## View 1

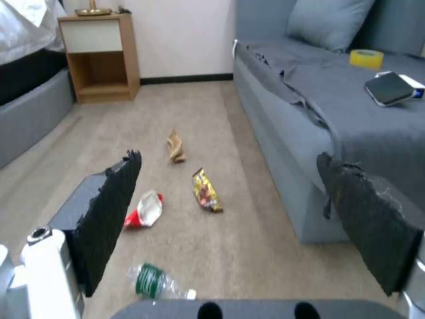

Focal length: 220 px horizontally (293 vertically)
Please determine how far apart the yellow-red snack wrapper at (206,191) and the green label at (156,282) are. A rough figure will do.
352 millimeters
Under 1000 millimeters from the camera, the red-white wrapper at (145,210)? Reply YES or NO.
YES
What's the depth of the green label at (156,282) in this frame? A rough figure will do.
526 millimeters
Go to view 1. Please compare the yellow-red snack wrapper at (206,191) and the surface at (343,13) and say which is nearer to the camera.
The yellow-red snack wrapper at (206,191)
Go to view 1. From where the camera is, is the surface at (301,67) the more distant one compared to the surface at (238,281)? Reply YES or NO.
YES
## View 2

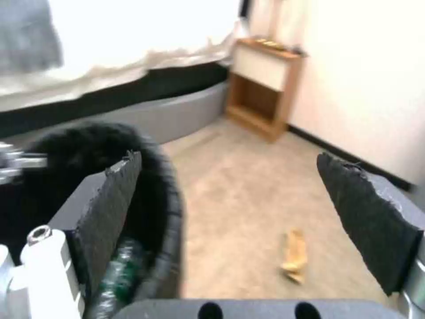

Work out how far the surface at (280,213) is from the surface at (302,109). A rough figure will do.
848 millimeters
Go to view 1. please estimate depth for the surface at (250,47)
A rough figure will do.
1225 millimeters
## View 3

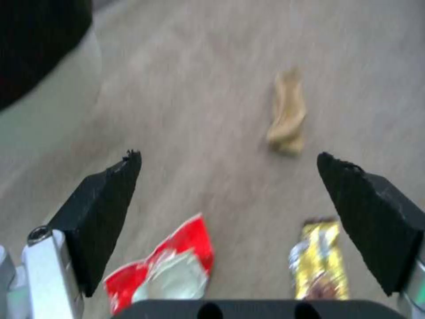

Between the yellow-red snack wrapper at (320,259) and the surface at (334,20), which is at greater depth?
The surface at (334,20)
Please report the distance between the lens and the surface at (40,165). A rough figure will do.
455 millimeters
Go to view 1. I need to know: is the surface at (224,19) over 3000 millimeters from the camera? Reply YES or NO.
NO
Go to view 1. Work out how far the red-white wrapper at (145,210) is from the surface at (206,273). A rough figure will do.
265 millimeters
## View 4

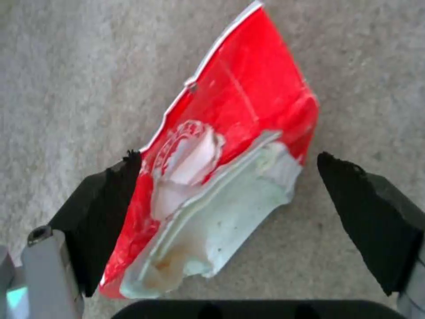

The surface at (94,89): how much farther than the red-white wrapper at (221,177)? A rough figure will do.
54 millimeters
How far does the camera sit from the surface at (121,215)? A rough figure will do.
101 millimeters
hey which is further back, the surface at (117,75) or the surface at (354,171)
The surface at (117,75)
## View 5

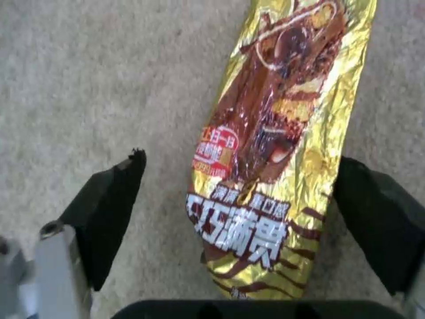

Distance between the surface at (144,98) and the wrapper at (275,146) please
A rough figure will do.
85 millimeters
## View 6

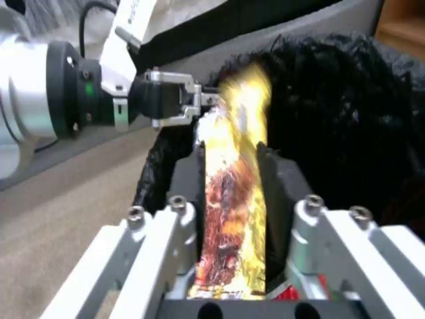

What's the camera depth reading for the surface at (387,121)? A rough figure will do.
176 millimeters
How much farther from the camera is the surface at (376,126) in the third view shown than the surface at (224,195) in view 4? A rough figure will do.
361 millimeters
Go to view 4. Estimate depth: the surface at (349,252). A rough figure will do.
130 millimeters
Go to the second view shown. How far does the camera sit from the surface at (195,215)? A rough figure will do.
874 millimeters
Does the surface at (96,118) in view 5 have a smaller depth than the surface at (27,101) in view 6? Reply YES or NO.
YES
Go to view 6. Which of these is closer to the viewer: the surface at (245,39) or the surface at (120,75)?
The surface at (120,75)
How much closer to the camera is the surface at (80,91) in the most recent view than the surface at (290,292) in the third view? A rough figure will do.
128 millimeters
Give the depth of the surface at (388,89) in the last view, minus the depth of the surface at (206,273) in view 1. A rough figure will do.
-441 millimeters
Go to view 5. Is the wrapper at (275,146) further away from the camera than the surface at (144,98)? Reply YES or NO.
NO
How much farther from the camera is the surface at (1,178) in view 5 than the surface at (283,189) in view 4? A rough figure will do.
27 millimeters
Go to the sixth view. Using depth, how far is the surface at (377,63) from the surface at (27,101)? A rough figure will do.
282 millimeters
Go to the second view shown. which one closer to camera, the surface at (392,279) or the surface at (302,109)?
The surface at (392,279)
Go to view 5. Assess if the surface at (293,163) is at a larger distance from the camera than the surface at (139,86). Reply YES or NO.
NO
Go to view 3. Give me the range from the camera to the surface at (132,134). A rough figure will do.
493 millimeters
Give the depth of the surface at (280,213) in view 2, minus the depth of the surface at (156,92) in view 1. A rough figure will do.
-771 millimeters
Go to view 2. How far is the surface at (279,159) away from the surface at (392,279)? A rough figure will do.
1301 millimeters
